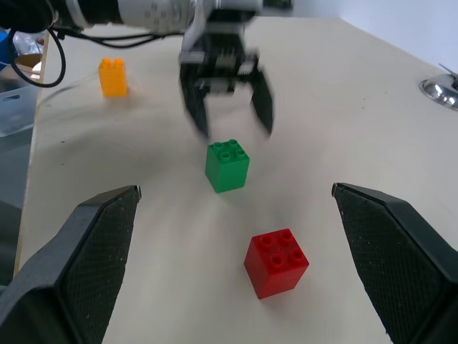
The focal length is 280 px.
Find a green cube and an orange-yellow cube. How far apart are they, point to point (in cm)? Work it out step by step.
Green cube: at (227, 161), depth ≈ 25.2 cm
Orange-yellow cube: at (111, 71), depth ≈ 35.0 cm
Difference across the image ≈ 18.4 cm
Depth difference = 35.0 - 25.2 = 9.8 cm
Total distance = √(difference across the image² + depth difference²) = √(18.4² + 9.8²) = 20.8 cm
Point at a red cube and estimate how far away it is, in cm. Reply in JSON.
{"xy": [275, 263], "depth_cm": 18.3}
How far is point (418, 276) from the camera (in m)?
0.061
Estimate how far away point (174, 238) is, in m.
0.229
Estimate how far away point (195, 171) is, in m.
0.288
